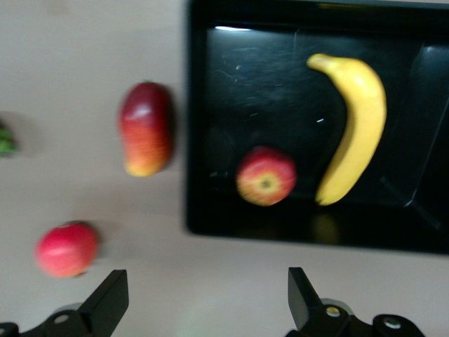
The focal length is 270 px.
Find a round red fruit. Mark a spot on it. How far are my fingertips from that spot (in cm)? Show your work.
Where the fingertips would meet: pixel (209, 274), depth ≈ 16.4 cm
Round red fruit: pixel (66, 249), depth ≈ 38.1 cm
Forward = object depth - fingertip depth = 38.1 - 16.4 = 21.7 cm
Right of the fingertips ≈ -21.6 cm
Down from the fingertips ≈ 4.8 cm
Distance = √(forward² + right² + down²) = √(21.7² + (-21.6)² + 4.8²) = 31.0 cm
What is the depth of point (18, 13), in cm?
32.6
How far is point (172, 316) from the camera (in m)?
0.513
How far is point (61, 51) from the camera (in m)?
0.339
